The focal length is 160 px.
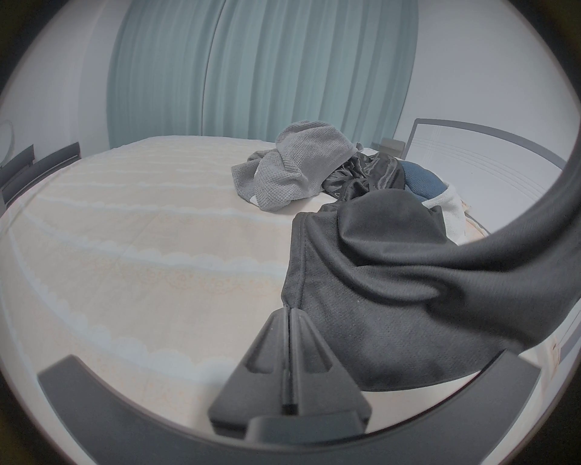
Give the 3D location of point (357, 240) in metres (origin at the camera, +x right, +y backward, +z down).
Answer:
(0.055, -0.123, 0.007)

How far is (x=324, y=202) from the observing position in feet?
0.832

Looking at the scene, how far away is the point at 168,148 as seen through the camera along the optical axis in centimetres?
45.7

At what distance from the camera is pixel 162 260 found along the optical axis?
0.106 m

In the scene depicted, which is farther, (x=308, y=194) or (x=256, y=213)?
(x=308, y=194)

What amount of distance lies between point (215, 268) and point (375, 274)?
0.122m

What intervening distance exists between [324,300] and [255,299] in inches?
1.85

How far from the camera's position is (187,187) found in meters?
0.212

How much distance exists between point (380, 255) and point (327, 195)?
19.1 centimetres

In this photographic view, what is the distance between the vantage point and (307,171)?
0.219 meters

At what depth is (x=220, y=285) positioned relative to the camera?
103 millimetres

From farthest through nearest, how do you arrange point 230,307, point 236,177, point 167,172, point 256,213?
point 167,172, point 236,177, point 256,213, point 230,307

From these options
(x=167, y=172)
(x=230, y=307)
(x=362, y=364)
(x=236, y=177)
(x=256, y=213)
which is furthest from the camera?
(x=167, y=172)

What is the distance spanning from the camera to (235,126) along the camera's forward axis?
113.8 cm

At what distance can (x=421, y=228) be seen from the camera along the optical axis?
0.377ft

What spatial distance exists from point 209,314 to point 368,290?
0.351ft

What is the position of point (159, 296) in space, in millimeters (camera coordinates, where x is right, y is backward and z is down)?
(-89, -83, 44)

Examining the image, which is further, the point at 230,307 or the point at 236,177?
the point at 236,177

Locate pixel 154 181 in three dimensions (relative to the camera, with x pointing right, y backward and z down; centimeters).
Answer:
(-24.0, -21.6, -9.0)

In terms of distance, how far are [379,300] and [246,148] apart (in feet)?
2.155

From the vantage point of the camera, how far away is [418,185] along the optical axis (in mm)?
244

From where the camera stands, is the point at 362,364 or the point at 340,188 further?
the point at 340,188

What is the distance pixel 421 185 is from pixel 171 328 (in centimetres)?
39.4
